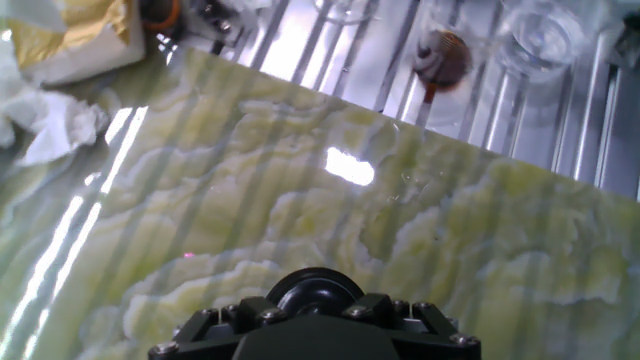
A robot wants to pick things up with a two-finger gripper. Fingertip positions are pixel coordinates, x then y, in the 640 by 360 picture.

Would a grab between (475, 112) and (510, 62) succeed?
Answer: No

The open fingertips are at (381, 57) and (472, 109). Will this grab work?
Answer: No

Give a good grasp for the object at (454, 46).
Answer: [[424, 83], [457, 32]]

